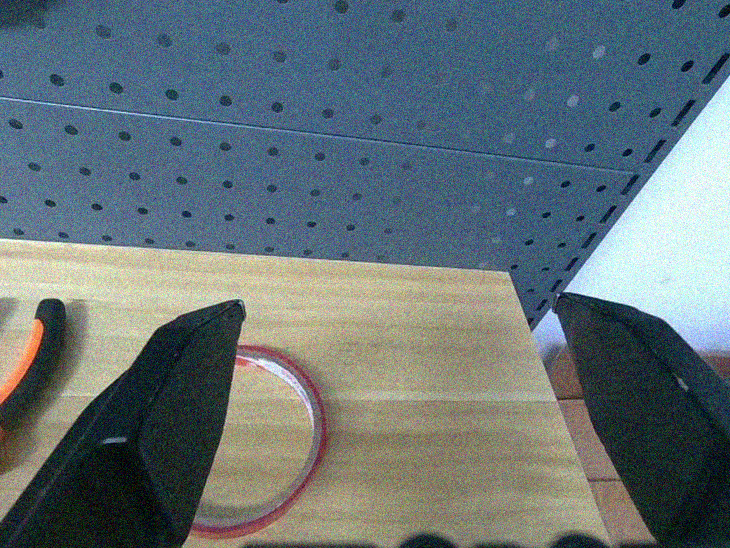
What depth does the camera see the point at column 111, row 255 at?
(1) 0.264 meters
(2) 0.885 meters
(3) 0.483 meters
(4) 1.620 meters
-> 1
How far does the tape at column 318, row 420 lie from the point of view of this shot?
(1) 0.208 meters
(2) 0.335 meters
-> 1
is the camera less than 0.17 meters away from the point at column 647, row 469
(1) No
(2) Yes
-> 2
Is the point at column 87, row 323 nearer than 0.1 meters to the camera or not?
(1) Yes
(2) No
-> 2
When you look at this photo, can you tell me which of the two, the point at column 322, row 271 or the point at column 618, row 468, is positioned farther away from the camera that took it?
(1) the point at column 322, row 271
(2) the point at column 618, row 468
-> 1
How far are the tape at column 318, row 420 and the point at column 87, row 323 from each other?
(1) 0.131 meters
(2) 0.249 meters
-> 1
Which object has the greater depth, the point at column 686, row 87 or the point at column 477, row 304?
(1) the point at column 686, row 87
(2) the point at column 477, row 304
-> 2
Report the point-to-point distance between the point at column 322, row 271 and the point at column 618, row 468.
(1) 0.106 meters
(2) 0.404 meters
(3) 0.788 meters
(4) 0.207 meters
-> 4
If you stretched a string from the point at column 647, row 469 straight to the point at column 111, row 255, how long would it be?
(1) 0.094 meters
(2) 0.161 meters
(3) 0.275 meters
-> 3
